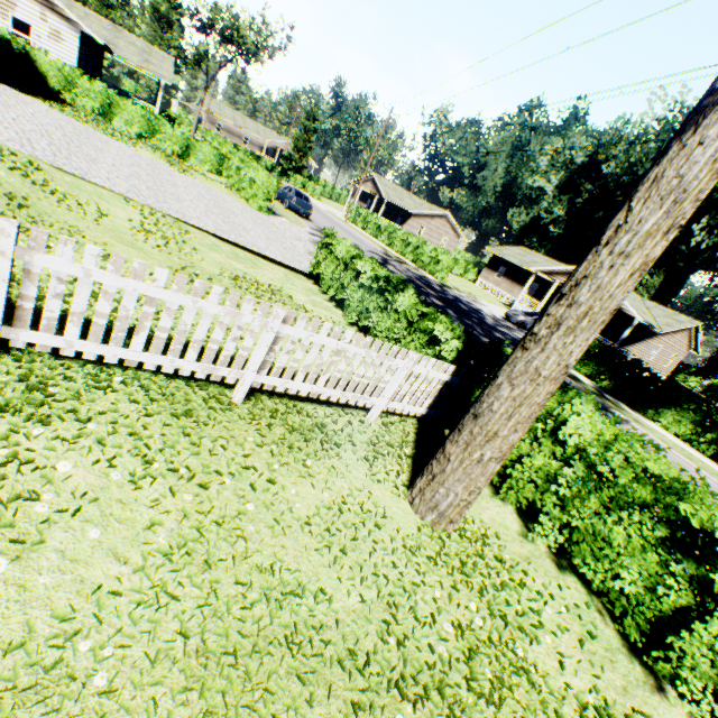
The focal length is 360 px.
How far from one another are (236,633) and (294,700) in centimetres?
59

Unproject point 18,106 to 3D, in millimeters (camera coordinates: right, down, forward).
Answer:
(-11774, -8748, 12414)

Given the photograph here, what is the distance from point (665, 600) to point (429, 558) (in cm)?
280

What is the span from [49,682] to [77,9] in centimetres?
4767

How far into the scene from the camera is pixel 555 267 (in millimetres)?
32969

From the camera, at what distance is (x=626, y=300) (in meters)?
28.7

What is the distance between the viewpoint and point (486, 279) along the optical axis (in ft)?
149

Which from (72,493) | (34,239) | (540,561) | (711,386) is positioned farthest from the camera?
(711,386)

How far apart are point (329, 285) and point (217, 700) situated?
10765 millimetres

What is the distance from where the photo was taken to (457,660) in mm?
3352

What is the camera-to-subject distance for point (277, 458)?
4.52 metres

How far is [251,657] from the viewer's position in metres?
2.57

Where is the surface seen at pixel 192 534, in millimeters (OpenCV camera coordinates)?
(-1438, 1515, 3098)

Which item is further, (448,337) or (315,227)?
(315,227)

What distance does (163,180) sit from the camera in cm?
1440

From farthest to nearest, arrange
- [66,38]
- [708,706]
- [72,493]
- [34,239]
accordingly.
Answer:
[66,38], [708,706], [34,239], [72,493]

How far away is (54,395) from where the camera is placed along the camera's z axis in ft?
11.1

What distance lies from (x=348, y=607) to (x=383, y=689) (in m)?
0.63

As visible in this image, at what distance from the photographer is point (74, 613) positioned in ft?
7.36

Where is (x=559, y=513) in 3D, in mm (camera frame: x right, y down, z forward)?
(2968, 2286, 5320)

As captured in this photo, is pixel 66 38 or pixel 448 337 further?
pixel 66 38

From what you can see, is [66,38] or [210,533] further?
[66,38]

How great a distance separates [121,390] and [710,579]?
270 inches
